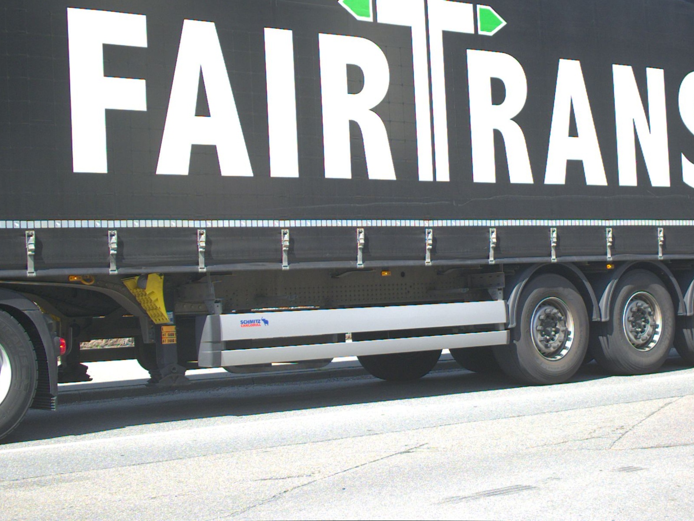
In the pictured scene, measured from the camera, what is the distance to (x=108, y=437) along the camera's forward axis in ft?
35.5

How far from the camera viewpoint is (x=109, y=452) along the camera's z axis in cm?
990

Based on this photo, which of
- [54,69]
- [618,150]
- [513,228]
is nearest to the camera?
[54,69]

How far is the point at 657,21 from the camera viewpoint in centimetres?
1508

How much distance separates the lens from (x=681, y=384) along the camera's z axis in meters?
13.9

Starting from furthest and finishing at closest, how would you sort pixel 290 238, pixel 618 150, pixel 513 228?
1. pixel 618 150
2. pixel 513 228
3. pixel 290 238

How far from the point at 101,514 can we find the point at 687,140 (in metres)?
9.13

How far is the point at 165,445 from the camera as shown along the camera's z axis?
33.7ft

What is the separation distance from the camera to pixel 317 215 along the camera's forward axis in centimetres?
1197

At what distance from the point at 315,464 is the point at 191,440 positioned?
1.41m

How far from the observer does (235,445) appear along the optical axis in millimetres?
10139

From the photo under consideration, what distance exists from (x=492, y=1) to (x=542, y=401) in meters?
3.68

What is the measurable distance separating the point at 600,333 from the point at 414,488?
6290mm

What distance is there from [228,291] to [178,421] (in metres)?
1.15

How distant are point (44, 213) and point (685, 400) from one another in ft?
18.3

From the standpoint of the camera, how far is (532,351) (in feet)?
44.9

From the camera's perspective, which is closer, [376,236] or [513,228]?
[376,236]

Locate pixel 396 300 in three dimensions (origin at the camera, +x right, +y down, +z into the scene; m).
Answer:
(0.44, 0.36, 13.35)

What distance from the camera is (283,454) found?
982cm

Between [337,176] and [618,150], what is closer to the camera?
[337,176]

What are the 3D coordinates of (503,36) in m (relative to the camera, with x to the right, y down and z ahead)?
(1.42, -2.03, 13.50)

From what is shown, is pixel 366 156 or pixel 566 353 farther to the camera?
pixel 566 353

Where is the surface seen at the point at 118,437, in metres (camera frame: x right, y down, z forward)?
(-1.66, 1.28, 10.84)
